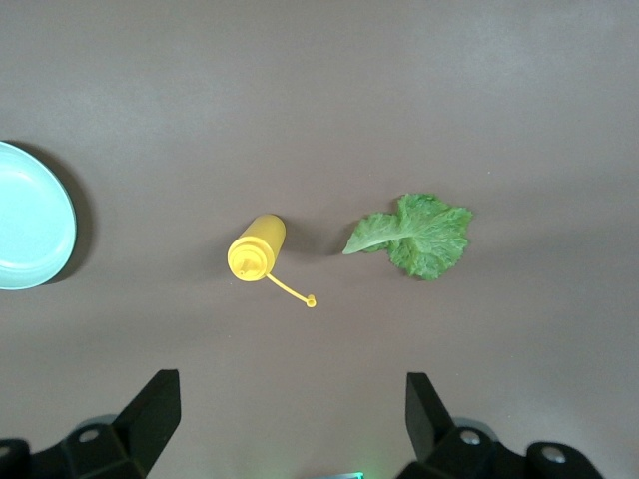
In standard pixel coordinates, does the yellow squeeze bottle at [254, 251] have a smaller x-coordinate than the leaf? yes
Splitting the image down the middle and listing items per half, on which half's list, left or right, does the leaf appear? right
